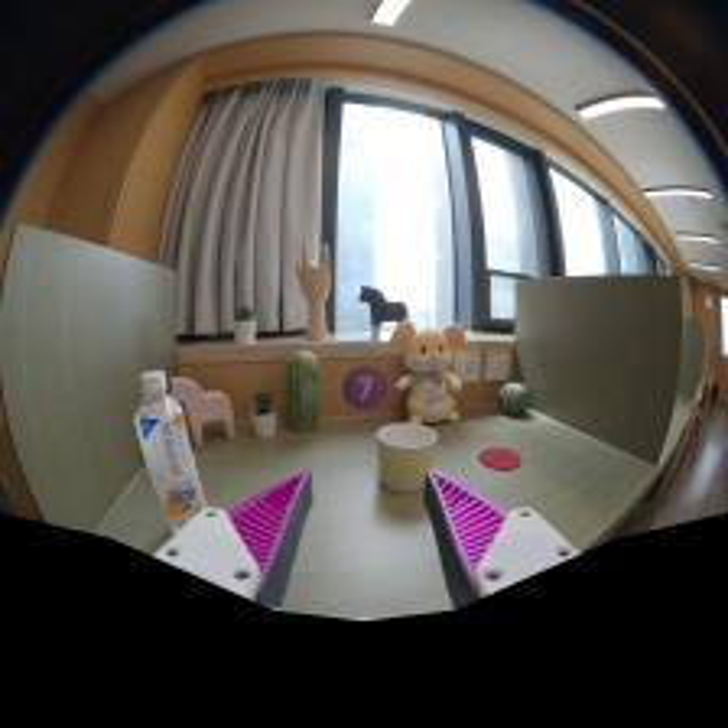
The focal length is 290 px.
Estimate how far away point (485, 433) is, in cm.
62.3
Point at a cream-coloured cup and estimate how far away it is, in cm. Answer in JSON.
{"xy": [404, 456], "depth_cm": 39.4}
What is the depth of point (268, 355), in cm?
68.0
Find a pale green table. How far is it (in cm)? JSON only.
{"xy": [326, 554], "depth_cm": 28.0}
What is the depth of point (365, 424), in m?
0.703
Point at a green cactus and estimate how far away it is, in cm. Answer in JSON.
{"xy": [303, 388], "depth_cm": 62.1}
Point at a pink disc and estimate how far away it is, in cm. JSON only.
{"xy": [498, 459], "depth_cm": 48.9}
